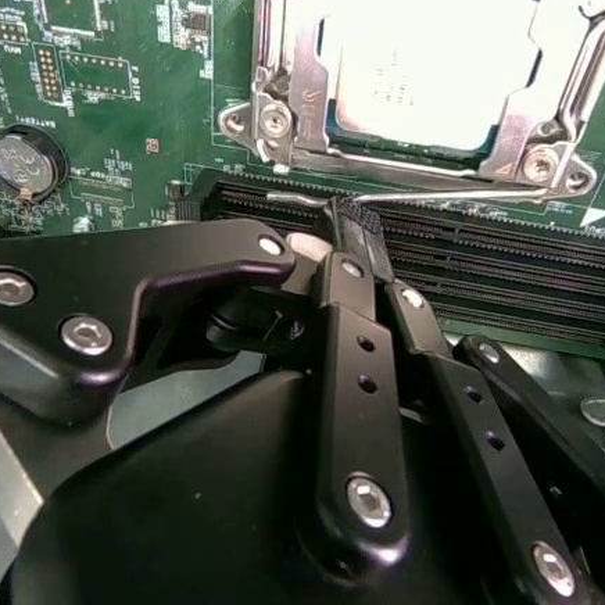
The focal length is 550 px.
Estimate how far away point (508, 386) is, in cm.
10.9
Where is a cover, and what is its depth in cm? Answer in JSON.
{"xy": [296, 22], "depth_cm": 12.9}
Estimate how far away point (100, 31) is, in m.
0.145
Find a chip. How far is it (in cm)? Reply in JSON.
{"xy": [435, 43], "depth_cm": 12.6}
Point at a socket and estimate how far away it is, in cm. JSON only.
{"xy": [276, 106], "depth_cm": 14.3}
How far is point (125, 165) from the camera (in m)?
0.170
